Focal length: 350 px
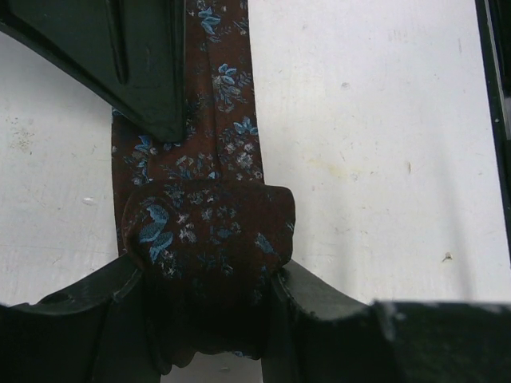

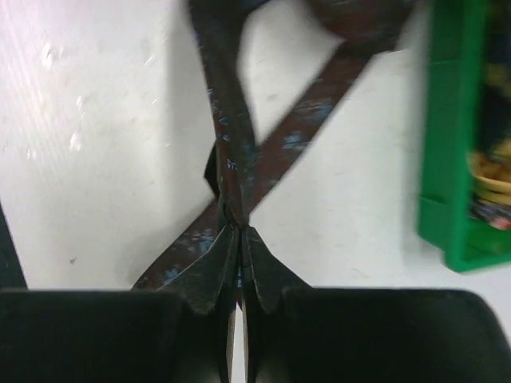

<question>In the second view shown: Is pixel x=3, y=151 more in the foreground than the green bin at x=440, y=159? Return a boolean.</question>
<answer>True</answer>
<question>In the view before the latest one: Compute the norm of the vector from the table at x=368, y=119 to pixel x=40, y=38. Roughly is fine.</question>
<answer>Approx. 16 centimeters</answer>
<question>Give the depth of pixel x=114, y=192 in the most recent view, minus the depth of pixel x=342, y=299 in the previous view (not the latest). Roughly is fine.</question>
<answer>20 centimeters</answer>
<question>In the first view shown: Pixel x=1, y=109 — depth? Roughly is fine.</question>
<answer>Approx. 15 centimeters</answer>
